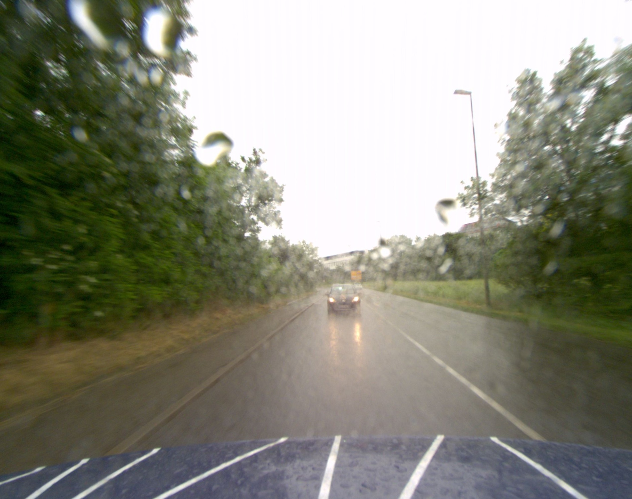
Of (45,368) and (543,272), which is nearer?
(45,368)

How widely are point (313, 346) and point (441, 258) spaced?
180 feet

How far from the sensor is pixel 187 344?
8689mm

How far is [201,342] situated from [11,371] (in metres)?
4.80

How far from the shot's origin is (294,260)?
1695 inches

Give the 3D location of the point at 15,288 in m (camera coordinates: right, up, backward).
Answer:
(-4.88, -0.68, -5.31)

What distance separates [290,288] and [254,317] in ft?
69.6

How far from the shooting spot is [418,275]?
63611 mm

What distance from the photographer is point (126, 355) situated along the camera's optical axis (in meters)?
6.86

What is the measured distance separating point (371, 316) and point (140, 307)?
8.98 meters

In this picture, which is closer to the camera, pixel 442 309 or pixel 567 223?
pixel 567 223

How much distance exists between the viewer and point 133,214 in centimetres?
854

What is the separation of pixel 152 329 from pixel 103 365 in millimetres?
2485

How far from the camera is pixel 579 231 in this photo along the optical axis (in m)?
10.0

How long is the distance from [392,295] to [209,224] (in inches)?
840

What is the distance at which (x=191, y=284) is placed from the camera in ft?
35.5

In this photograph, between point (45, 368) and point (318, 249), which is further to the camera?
point (318, 249)

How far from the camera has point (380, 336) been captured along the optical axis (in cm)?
867

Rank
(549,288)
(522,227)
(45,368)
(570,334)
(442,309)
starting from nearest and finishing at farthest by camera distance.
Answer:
(45,368) → (570,334) → (522,227) → (549,288) → (442,309)

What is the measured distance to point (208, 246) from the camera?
12699 millimetres

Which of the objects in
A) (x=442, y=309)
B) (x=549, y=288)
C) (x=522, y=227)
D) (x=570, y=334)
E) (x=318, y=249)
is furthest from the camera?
(x=318, y=249)

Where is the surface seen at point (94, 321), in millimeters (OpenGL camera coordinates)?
(-4525, -1520, -6473)

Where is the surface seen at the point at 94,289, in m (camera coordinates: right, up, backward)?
(-4.38, -0.83, -6.33)
